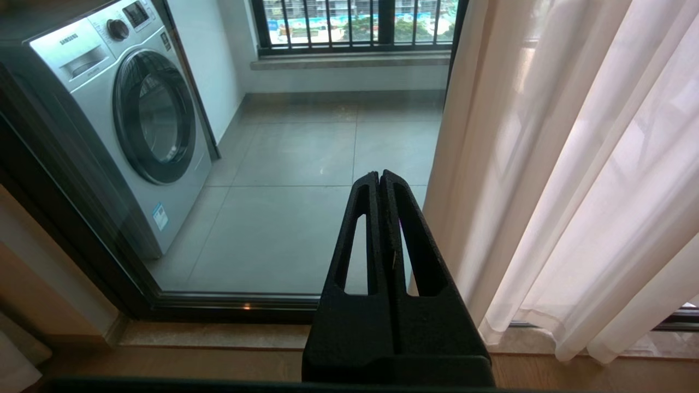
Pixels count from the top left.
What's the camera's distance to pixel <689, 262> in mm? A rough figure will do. About 632 millimeters.
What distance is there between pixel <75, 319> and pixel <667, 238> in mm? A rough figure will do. About 1321 millimeters.
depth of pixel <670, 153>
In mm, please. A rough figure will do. About 545 millimeters.
